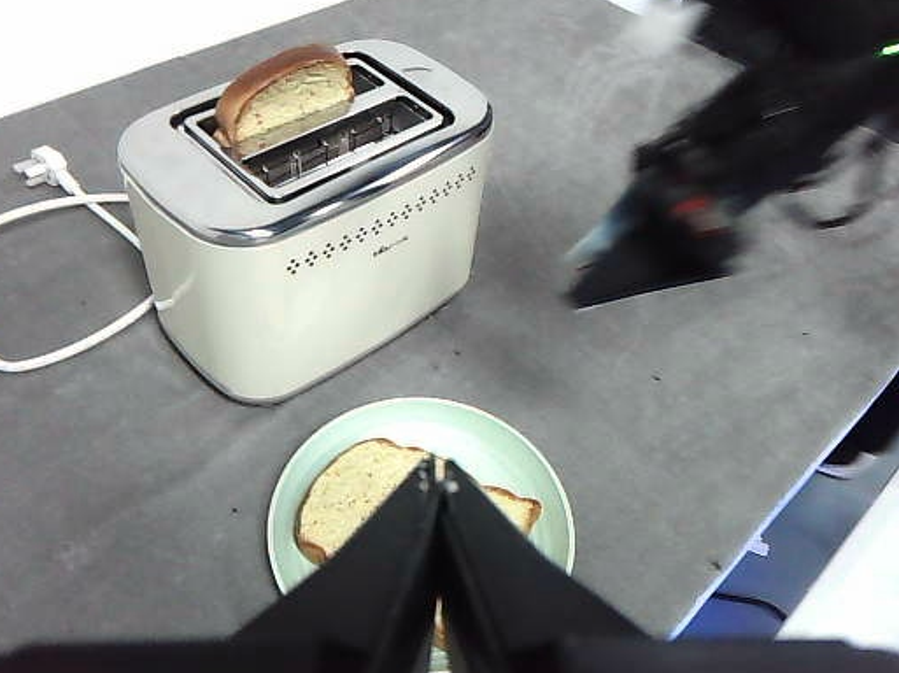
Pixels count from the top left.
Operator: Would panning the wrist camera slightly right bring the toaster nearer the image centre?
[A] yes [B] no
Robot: [B] no
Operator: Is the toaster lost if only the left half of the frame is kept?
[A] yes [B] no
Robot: [B] no
